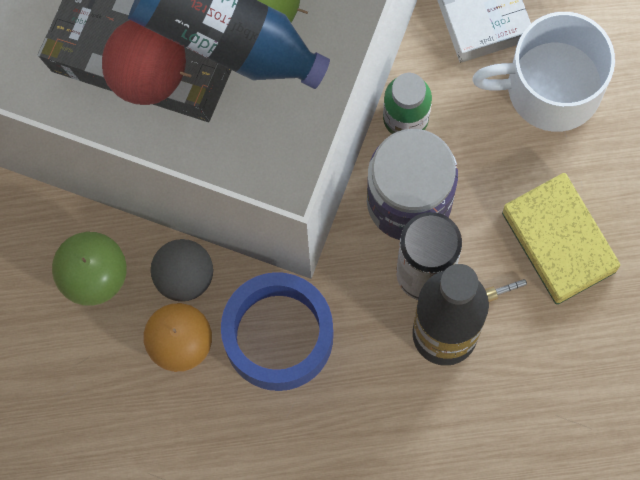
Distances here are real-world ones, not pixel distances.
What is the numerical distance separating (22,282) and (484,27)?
1.601 feet

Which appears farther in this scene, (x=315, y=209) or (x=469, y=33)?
(x=469, y=33)

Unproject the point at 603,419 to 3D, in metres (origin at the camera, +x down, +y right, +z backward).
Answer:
(0.162, 0.256, -1.764)

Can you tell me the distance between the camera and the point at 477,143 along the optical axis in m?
1.824

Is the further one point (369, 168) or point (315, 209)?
point (369, 168)

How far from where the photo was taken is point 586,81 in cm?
183.1

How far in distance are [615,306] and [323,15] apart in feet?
1.270

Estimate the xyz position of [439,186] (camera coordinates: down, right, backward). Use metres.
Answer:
(-0.046, 0.104, -1.695)

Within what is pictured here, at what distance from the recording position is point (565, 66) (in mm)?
1835

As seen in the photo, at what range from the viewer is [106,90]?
1.836 meters

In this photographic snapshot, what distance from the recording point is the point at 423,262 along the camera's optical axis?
1662 mm

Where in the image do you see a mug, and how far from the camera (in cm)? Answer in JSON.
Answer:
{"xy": [556, 71], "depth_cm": 183.4}

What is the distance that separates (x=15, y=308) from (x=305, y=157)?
301 millimetres

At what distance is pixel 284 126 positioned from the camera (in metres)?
1.826

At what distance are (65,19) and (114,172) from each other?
215 millimetres

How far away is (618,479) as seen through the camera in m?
1.752

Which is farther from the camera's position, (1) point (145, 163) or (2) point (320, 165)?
(2) point (320, 165)

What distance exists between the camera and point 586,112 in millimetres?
1787

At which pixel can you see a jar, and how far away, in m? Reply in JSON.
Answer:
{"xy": [410, 179], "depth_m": 1.696}
